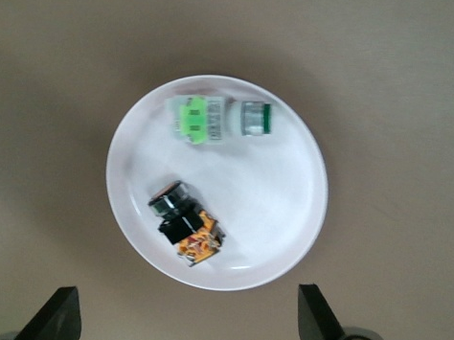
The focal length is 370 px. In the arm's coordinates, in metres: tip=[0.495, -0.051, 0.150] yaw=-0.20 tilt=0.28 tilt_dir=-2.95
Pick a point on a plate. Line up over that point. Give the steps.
Plate: pixel (262, 184)
Going straight down, the gripper lands at: (246, 187)
Offset right in the image ≈ 0.015 m
Offset up in the image ≈ 0.004 m
Image right, in the arm's axes = (cos(yaw), sin(yaw)) = (cos(-0.20), sin(-0.20)) = (0.980, -0.199)
Image up, in the arm's axes = (-sin(yaw), cos(yaw)) = (0.199, 0.980)
Move = offset right × image right + offset up × image up = 0.015 × (0.980, -0.199) + 0.004 × (0.199, 0.980) = (0.015, 0.001) m
Target = tip + move = (0.495, -0.051) + (0.015, 0.001) = (0.510, -0.050) m
Length of the move = √(0.015² + 0.001²) = 0.015 m
Lined up before the move (within 0.02 m)? 0.015 < 0.02, so yes
